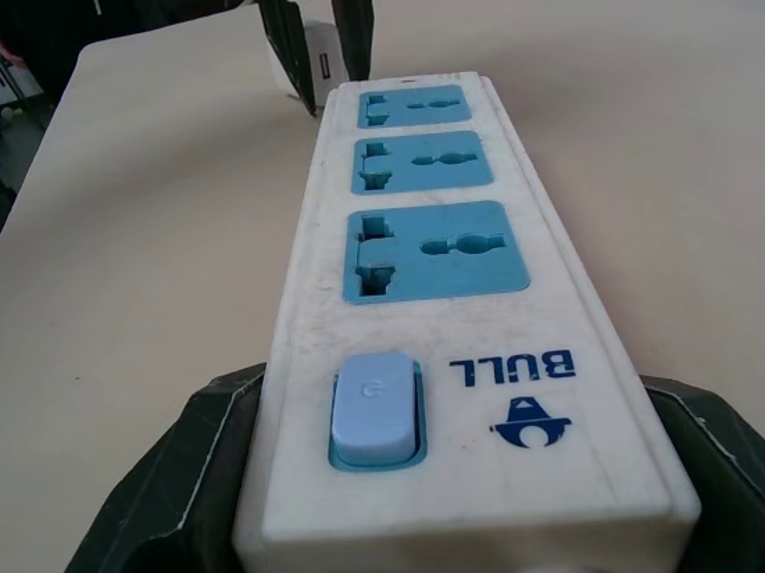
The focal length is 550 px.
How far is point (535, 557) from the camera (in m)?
0.063
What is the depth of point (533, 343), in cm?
8.0
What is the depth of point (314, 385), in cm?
7.7
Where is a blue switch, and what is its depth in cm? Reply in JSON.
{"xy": [372, 405], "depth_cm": 6.9}
